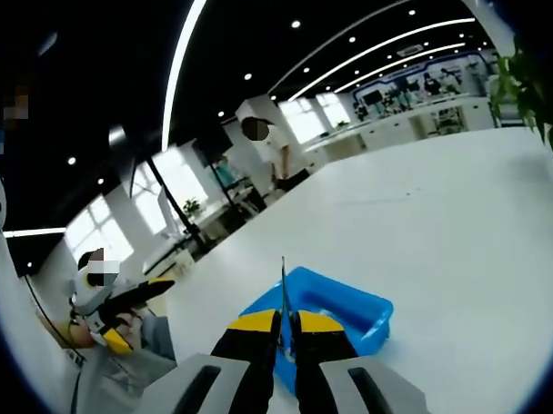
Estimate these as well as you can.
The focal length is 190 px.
In this image, the depth of the point at x=373, y=254 is roughly 29 cm.
In the comparison between the point at x=322, y=239 and the point at x=185, y=152, the closer to the camera is the point at x=322, y=239.
When the point at x=256, y=293 and the point at x=204, y=193 are compared by camera distance, the farther is the point at x=204, y=193.
A string stretched from the point at x=185, y=152 to the point at x=256, y=293 would measure 440 cm.
The distance between the camera and the point at x=229, y=181 comes out to 190 cm.
A straight line from the point at x=229, y=181 to the point at x=322, y=239 would be 162 cm long.
